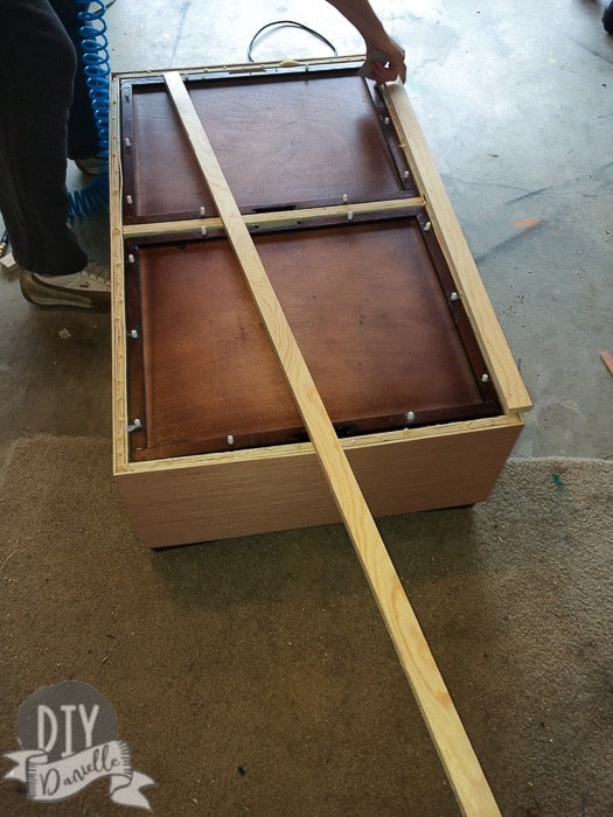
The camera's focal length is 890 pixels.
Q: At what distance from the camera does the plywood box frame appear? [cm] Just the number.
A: 158
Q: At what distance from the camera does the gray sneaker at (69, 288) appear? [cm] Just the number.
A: 215
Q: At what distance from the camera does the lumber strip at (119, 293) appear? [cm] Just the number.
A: 171
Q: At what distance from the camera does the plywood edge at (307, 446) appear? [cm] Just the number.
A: 156
